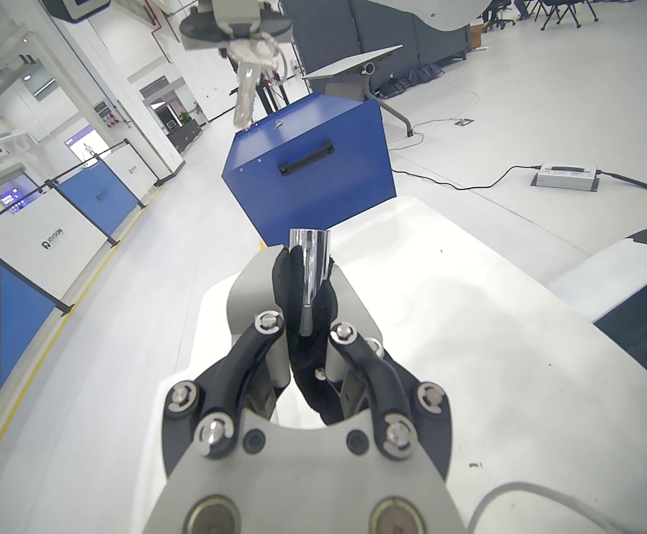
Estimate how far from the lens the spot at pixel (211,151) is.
5632mm

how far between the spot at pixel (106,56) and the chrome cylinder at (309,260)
6961mm

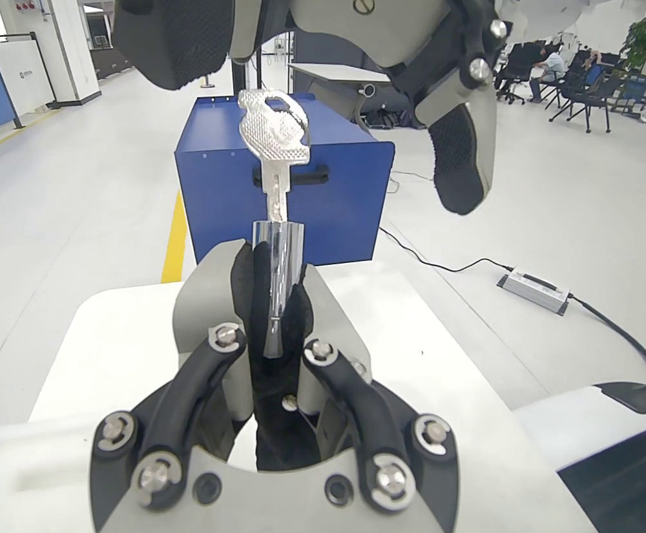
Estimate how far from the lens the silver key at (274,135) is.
117mm

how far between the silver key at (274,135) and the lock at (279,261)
50mm

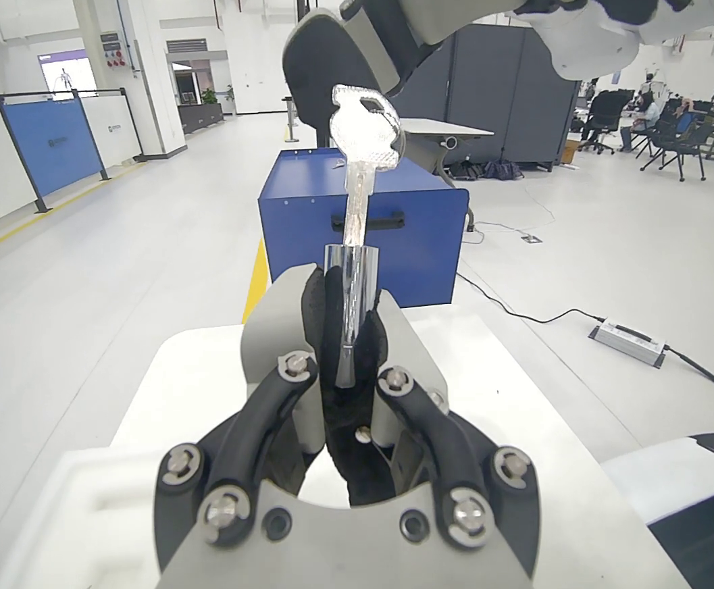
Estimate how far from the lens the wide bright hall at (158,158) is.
5406mm

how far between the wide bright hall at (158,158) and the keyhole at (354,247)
6733mm

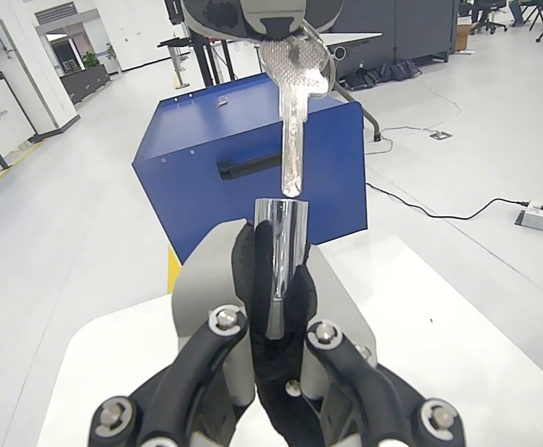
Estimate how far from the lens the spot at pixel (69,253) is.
2067mm

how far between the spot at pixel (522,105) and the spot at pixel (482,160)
1120mm

